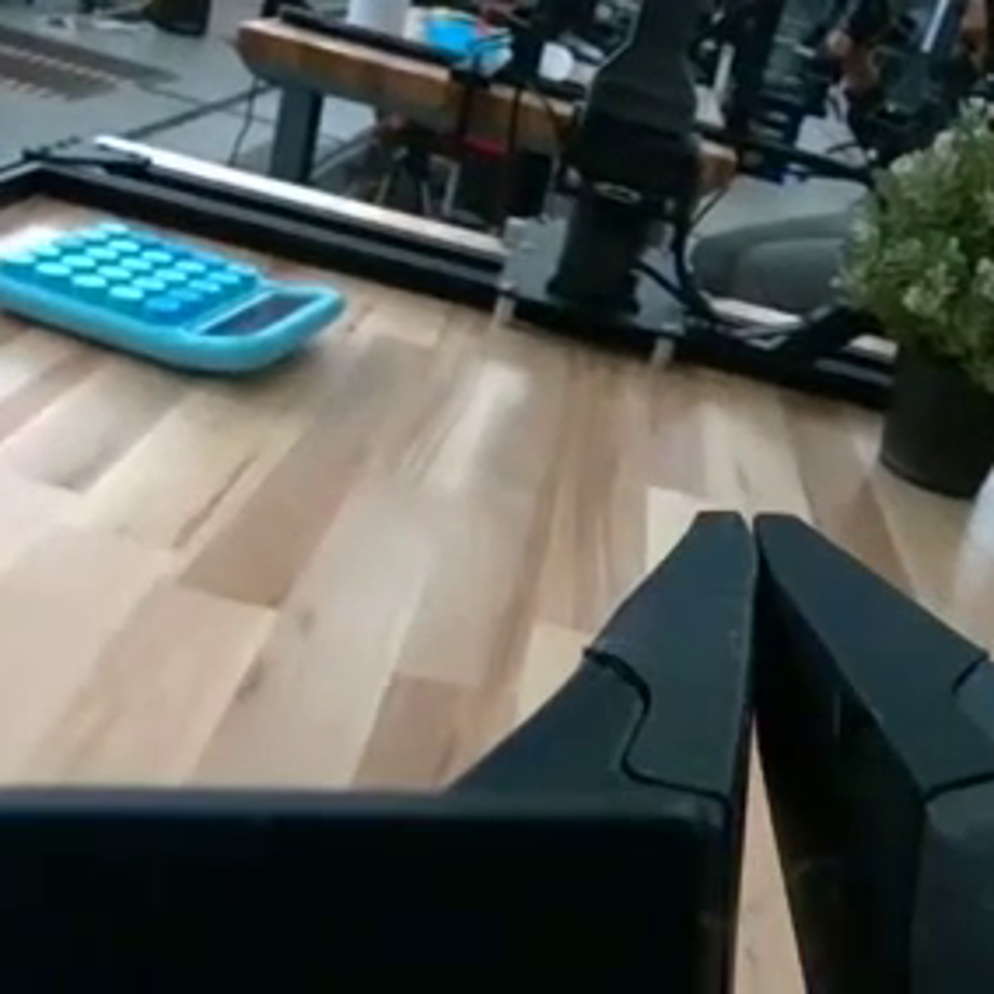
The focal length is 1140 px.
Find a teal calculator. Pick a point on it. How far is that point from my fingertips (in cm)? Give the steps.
Where the fingertips would meet: pixel (770, 572), depth ~ 11.0 cm
Teal calculator: pixel (159, 299), depth ~ 56.0 cm
Forward = object depth - fingertip depth = 56.0 - 11.0 = 45.0 cm
Right of the fingertips ~ -26.1 cm
Down from the fingertips ~ -5.6 cm
Total distance = sqrt(forward**2 + right**2 + down**2) = sqrt(45.0**2 + (-26.1)**2 + (-5.6)**2) = 52.3 cm
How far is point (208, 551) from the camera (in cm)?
42.1
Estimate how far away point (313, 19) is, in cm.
186.2
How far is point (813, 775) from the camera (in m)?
0.080
